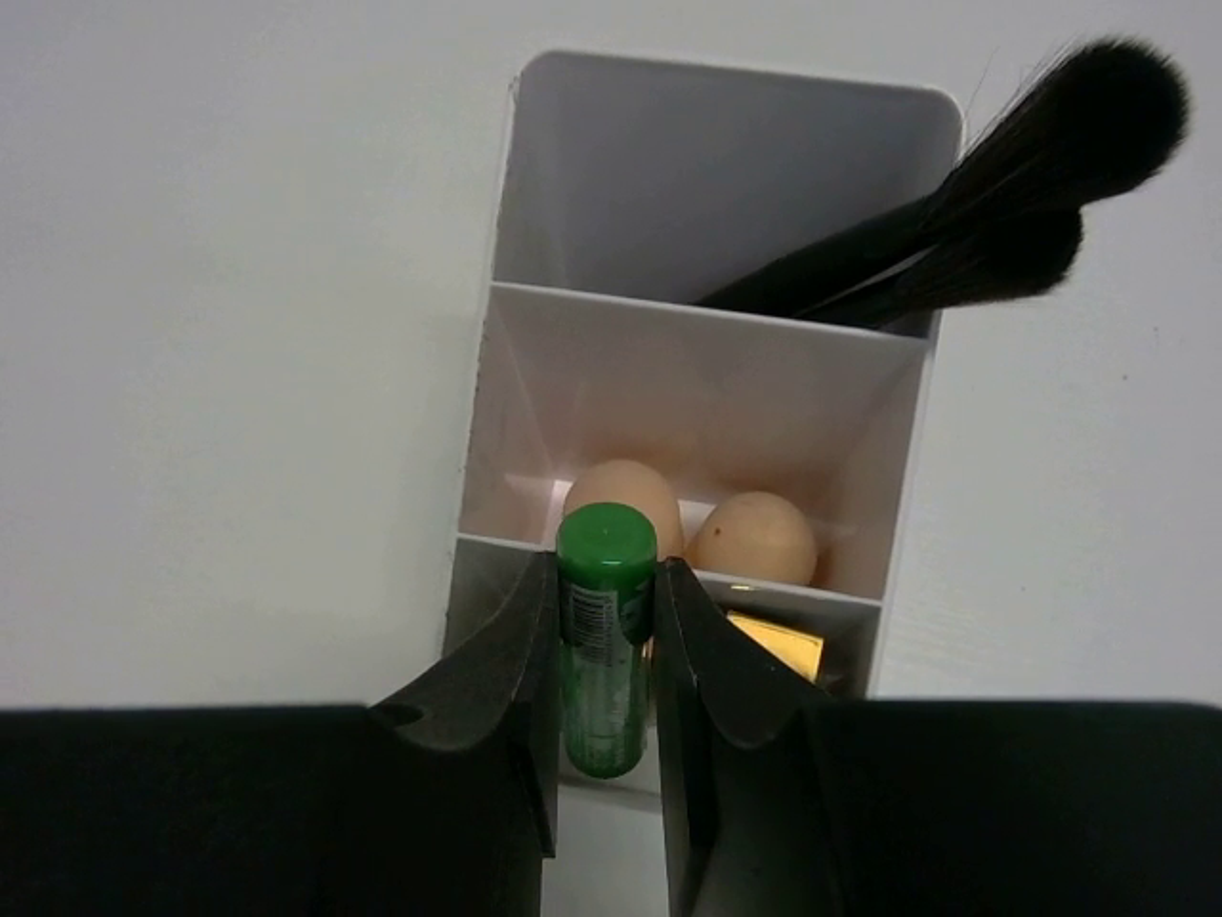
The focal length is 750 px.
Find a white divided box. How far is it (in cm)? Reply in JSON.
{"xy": [659, 180], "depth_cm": 18.5}
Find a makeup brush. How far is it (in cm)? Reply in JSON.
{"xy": [1100, 123], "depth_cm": 11.5}
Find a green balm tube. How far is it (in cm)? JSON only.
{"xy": [604, 543], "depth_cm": 12.7}
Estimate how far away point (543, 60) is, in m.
0.159
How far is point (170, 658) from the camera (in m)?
0.242
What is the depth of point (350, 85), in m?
0.343
